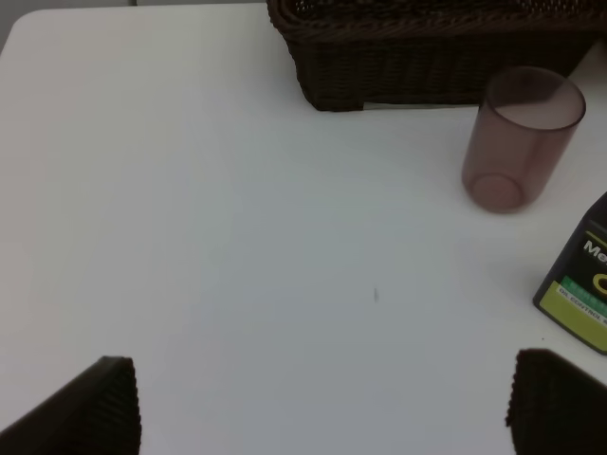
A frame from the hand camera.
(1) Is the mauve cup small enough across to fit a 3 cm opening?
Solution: Nope
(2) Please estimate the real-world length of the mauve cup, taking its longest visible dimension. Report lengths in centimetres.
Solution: 11.5
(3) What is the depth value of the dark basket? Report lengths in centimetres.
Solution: 50.4
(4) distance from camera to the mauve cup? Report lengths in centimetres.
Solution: 41.0
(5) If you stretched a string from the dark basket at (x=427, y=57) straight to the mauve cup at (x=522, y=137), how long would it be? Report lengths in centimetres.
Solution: 13.4
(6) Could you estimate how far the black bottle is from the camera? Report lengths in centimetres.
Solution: 37.6
